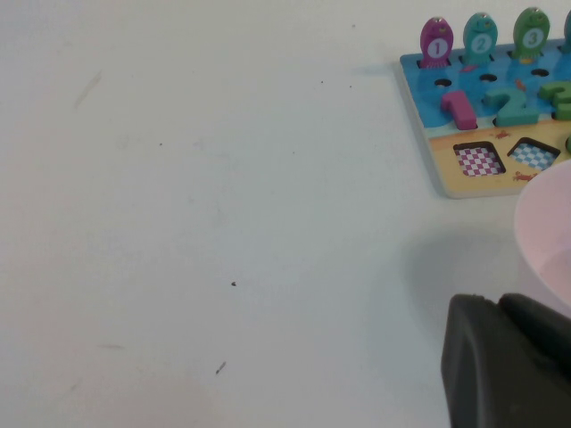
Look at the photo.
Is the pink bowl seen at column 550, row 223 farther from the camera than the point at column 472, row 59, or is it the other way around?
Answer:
The point at column 472, row 59.
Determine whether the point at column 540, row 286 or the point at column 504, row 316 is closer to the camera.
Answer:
The point at column 504, row 316.
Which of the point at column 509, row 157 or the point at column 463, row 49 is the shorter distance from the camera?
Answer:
The point at column 509, row 157.
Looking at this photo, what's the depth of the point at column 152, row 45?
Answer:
22.1 inches.
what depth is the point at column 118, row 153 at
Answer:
17.4 inches.
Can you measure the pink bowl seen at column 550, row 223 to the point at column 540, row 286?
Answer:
3.2 inches.
